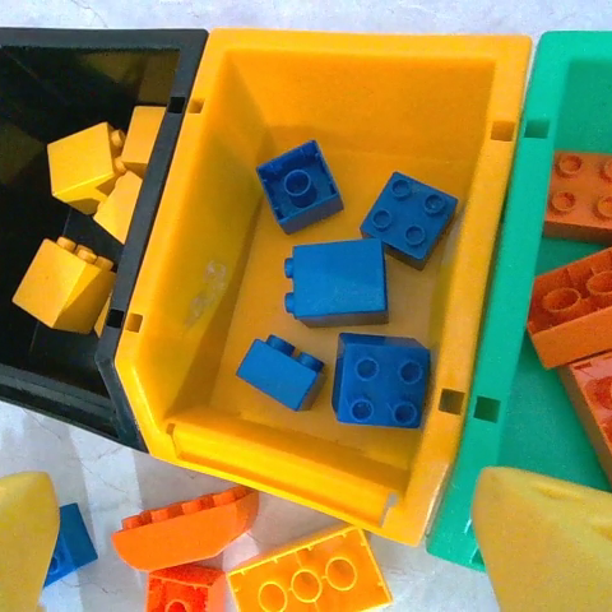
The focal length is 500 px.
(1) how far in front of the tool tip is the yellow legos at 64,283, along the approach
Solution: 16.7 cm
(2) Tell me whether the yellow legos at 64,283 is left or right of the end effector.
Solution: Left
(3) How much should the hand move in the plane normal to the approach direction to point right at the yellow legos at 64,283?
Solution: 10.0 cm to the left; 3.0 cm down
